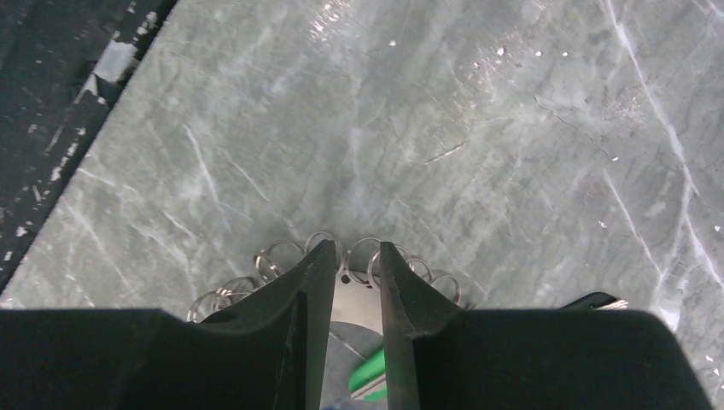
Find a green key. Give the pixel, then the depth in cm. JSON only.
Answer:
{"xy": [371, 376], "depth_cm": 18.9}

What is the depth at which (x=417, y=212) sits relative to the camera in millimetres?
170

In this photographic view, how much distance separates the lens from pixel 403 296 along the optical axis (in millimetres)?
87

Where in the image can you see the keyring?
[283, 257]

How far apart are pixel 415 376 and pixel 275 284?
0.055 metres

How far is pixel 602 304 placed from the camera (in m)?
0.175

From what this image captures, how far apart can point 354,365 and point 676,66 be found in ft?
0.647

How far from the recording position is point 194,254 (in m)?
0.180

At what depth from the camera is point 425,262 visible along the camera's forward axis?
0.574 ft

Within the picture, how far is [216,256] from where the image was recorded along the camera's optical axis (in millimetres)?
180

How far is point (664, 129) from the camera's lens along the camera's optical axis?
0.511ft

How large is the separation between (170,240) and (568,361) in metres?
0.187

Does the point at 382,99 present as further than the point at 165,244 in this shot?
No

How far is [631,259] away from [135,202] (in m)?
0.235

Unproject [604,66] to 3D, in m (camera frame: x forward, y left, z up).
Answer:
(0.151, -0.097, 0.056)

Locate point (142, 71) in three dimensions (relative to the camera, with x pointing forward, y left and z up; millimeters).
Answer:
(161, 99, 58)

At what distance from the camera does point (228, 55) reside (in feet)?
0.518
